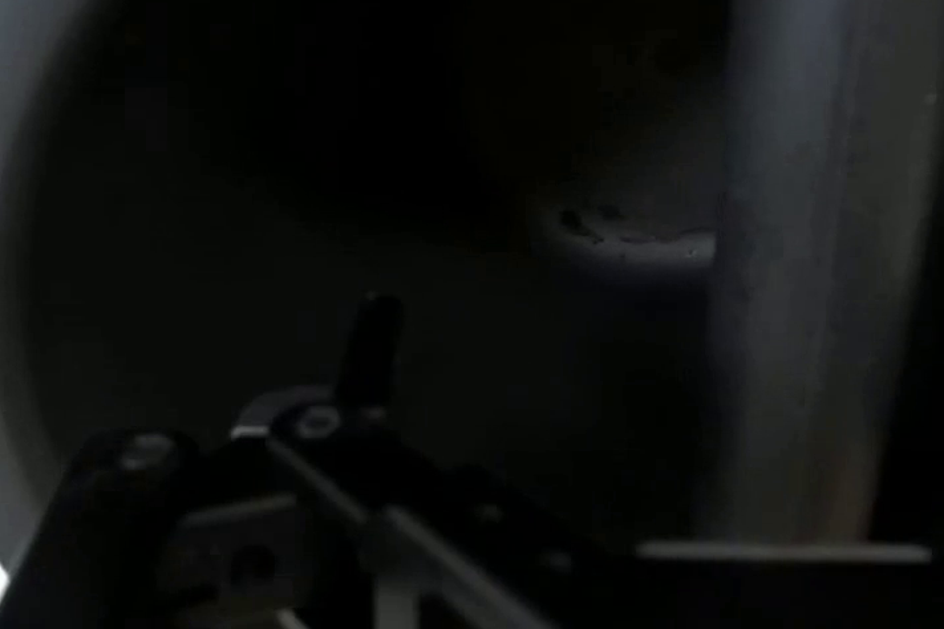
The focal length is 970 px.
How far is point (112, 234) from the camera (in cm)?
13.3
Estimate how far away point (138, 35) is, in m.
0.11
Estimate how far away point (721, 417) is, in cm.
13.7
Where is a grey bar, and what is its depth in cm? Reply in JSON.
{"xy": [838, 147], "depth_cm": 11.3}
